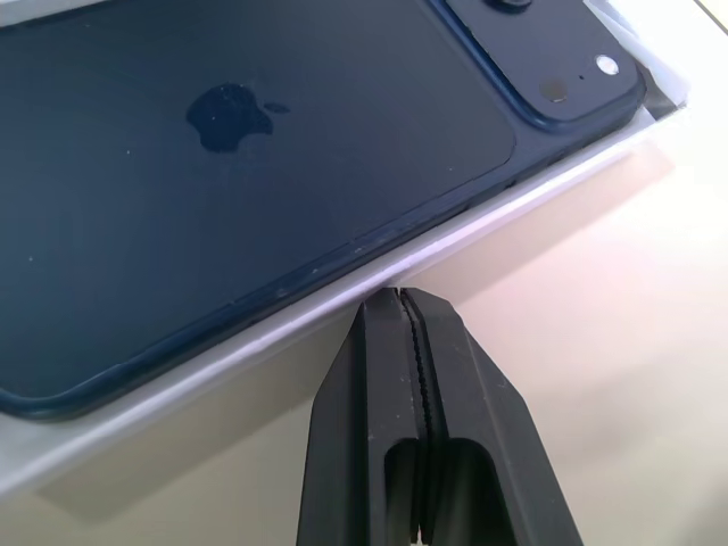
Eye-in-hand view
Check whether the distance from the camera to the surface at (554, 156) is below 0.043 m. -> no
I want to know how far the surface at (673, 424) is from the surface at (576, 370). Use a full sentence. -> The vector from the surface at (673, 424) to the surface at (576, 370) has a length of 0.028 m.
Report the depth value at the surface at (272, 228). Use a full sentence. -> The surface at (272, 228) lies at roughly 0.084 m from the camera.
Is the separation between the surface at (425, 94) and the camera under 0.2 m? -> yes
Tell me the distance between the camera and the surface at (66, 228). Use a full sentence. -> From the lens, the surface at (66, 228) is about 0.080 m away.
Estimate how far the surface at (272, 228) lies from the surface at (66, 228) in the physical scene. Use a full sentence. -> As the crow flies, the surface at (66, 228) to the surface at (272, 228) is 0.037 m.
